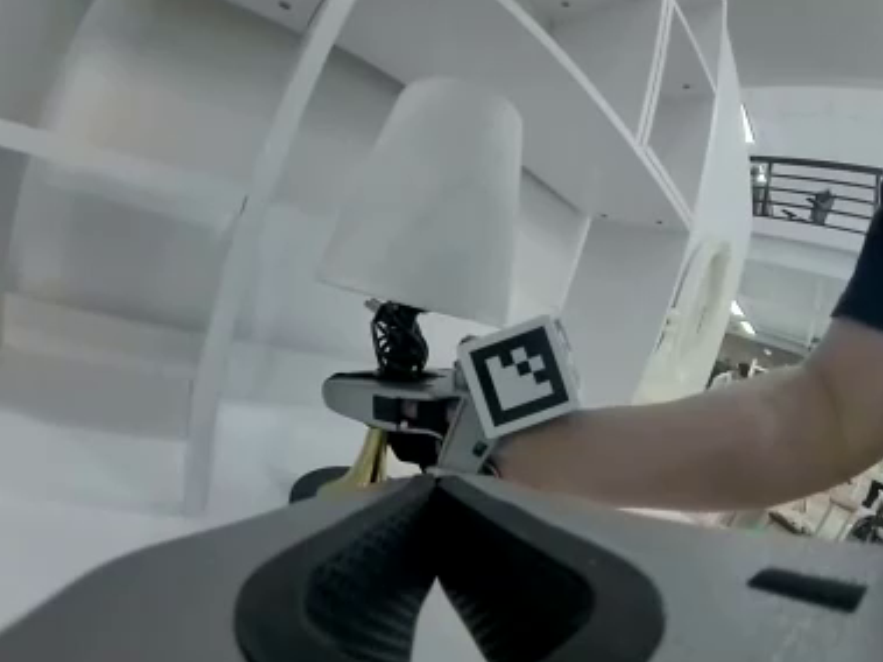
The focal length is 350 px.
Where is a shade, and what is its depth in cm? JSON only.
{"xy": [425, 229], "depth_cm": 21.8}
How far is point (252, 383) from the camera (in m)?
0.447
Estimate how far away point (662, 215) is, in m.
0.595
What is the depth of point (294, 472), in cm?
34.5
